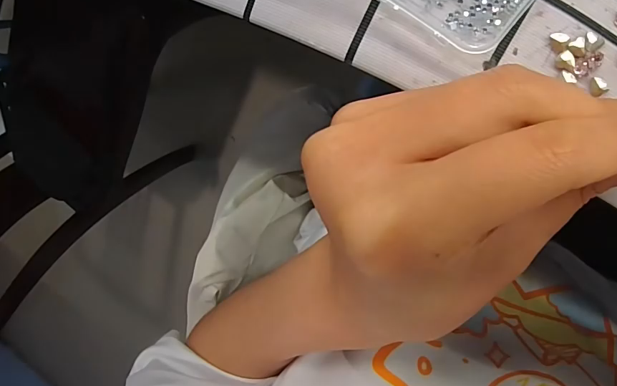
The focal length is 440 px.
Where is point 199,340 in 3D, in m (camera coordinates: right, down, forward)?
(-0.077, 0.090, 0.271)

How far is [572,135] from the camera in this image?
73 mm

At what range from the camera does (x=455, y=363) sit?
20.5 centimetres

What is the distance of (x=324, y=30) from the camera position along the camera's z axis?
129 mm

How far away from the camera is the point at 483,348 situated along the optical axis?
8.67 inches

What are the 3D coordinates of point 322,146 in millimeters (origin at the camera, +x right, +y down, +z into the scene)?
(3, -10, 95)

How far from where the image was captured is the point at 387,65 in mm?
125

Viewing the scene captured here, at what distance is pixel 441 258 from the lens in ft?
0.26

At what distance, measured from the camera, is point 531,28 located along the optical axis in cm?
10.5

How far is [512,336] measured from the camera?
0.23m

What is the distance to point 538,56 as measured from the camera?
10.7 cm
